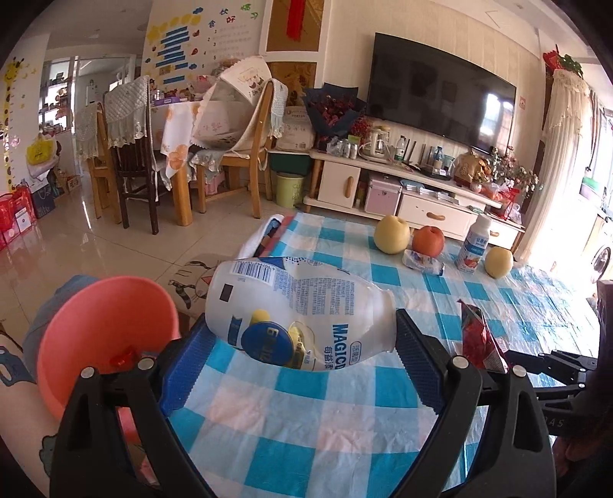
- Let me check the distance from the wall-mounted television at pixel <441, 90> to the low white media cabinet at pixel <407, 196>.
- ~90 cm
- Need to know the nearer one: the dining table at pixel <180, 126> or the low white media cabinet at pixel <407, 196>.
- The dining table is closer.
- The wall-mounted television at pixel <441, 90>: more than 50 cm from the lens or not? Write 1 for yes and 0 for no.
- 1
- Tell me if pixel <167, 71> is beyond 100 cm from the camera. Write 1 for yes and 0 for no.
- 1
